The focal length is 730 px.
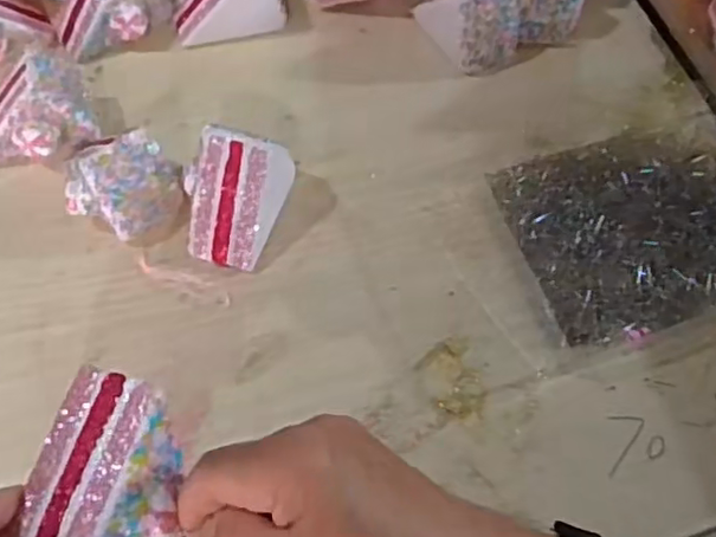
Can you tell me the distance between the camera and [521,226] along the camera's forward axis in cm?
51.6

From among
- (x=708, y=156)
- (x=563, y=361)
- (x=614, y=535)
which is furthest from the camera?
(x=708, y=156)

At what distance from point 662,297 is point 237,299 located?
0.961 ft

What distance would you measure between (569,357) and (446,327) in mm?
83

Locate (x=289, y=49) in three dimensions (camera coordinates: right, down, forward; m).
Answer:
(-0.057, -0.185, 0.611)

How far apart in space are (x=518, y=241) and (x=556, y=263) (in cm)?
3.0

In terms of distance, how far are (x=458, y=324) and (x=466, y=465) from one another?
0.095m

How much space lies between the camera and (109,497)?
11.59 inches

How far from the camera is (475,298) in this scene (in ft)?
1.639

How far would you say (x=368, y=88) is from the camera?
23.34 inches

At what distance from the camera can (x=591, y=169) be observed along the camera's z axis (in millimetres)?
546

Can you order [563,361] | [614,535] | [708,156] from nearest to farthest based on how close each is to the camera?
[614,535], [563,361], [708,156]

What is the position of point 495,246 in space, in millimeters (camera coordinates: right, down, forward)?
(98, -16, 515)

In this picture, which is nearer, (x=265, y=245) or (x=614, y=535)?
(x=614, y=535)

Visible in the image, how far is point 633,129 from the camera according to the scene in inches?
22.51

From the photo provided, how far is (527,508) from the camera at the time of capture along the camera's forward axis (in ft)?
1.422

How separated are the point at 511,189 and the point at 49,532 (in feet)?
1.206

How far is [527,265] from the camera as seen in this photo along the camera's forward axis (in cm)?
50.1

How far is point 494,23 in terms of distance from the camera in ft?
1.886

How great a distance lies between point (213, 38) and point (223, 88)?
5.1cm

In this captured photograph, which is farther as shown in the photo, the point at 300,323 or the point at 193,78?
the point at 193,78

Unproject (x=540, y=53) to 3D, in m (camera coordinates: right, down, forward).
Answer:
(0.156, -0.184, 0.616)

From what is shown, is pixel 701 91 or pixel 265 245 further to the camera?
pixel 701 91
